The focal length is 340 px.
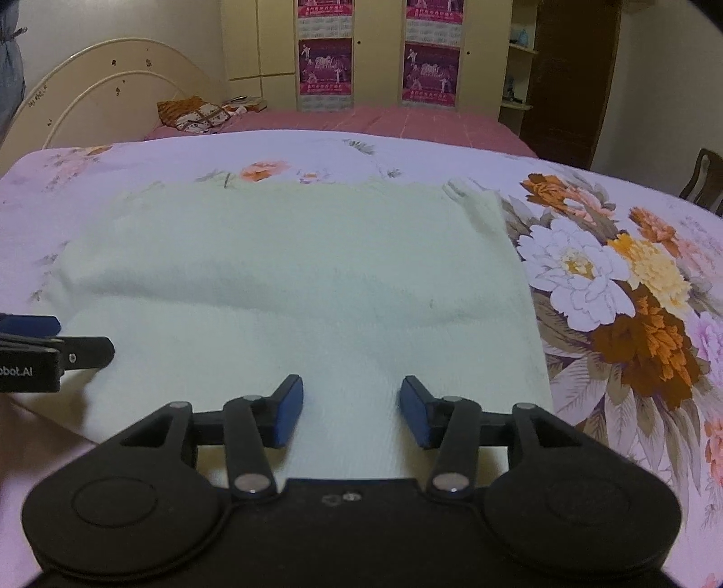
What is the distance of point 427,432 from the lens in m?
0.097

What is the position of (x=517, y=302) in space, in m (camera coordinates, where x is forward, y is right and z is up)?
(0.187, 0.098, 0.004)

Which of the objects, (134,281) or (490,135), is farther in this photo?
(490,135)

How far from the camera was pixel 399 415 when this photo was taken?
149 millimetres

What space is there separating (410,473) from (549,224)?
277 mm

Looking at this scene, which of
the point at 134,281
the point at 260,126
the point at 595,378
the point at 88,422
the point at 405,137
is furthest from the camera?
the point at 260,126

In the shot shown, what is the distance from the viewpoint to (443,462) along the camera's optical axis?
6.5 cm

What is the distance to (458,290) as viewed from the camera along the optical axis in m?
0.197

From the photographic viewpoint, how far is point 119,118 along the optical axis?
114.4 centimetres

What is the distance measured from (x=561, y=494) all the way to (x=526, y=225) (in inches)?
11.31

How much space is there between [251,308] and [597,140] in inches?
141.37

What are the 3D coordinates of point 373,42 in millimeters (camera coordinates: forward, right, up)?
(1798, 128, 1846)

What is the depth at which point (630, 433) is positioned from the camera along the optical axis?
0.443ft

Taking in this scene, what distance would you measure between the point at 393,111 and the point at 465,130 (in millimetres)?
469

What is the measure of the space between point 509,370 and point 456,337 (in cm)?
3.7

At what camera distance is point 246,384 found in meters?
0.148

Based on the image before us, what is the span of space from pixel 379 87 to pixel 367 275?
242.2cm

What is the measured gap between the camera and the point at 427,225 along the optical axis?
24.7 cm

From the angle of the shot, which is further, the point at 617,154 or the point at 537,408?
the point at 617,154

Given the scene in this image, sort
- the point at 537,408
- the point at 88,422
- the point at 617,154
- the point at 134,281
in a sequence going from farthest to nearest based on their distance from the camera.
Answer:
the point at 617,154 > the point at 134,281 > the point at 88,422 > the point at 537,408

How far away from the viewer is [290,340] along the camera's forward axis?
0.179 m

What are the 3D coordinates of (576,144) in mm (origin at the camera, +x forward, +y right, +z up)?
(2411, 2106, 1565)

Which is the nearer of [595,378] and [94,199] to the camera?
[595,378]
